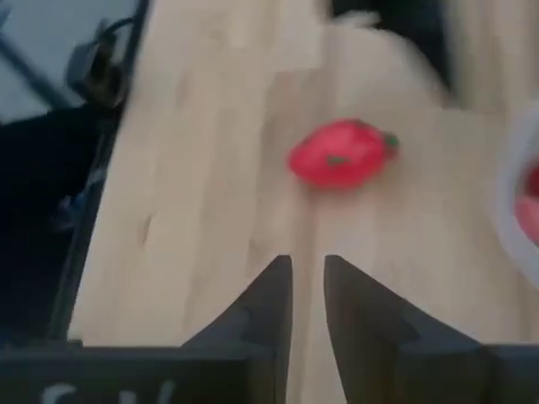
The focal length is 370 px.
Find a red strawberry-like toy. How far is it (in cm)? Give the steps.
Location: (344, 152)
Opposite edges: (309, 182), (374, 128)
Size in the image = sqrt((374 - 309)^2 + (182 - 128)^2) = 85 px
Actual size ≈ 6.0 cm
Distance from the camera = focal length * actual size / size in the image = 370 * 6.0 / 85 = 26.1 cm
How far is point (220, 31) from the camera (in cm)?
36.7
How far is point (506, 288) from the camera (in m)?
0.229
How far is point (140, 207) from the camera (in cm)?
32.1
